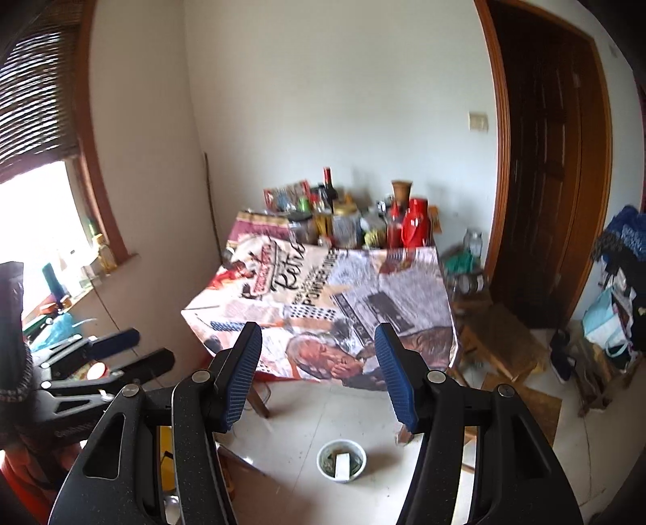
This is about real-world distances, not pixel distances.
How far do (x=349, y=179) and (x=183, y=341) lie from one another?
1201 mm

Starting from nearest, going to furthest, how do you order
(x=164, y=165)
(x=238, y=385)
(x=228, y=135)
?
1. (x=238, y=385)
2. (x=164, y=165)
3. (x=228, y=135)

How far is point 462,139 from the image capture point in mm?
843

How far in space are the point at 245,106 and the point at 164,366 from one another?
1283mm

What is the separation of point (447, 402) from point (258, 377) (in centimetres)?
135.5

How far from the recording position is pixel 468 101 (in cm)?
73.9

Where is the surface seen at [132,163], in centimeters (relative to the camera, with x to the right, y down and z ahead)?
(-81.0, -46.0, 81.1)

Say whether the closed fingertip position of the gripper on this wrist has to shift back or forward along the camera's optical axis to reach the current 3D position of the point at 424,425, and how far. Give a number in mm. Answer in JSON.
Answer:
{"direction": "back", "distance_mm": 67}

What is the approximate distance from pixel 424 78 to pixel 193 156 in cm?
123.1

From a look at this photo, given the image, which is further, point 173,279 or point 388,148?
point 173,279

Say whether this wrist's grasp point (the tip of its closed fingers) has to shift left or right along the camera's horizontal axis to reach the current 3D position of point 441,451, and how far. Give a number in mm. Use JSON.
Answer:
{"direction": "right", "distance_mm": 32}

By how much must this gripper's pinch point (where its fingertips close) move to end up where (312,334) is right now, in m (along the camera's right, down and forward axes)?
(-0.008, 0.122, 0.445)

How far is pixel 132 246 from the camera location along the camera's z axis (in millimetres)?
877

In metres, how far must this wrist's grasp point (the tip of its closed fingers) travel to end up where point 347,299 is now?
0.55

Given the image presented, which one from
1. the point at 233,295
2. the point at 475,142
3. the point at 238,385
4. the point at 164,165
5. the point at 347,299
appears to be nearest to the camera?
the point at 238,385

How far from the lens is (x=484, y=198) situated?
0.94 meters

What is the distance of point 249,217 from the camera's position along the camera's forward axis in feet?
3.43

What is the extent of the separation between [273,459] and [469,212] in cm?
146.3

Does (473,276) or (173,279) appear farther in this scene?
(173,279)

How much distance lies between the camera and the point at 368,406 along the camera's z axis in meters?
1.07

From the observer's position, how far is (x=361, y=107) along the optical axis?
915 millimetres

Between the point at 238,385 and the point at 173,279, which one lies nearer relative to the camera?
the point at 238,385

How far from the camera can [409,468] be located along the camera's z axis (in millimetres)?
744

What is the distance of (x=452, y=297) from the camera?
0.99 meters

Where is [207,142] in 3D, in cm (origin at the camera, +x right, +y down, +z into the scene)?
(-61.0, -70.5, 119.1)

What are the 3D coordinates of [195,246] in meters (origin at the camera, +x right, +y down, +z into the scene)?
(-0.669, -0.116, 1.272)

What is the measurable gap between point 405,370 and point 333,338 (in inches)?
19.28
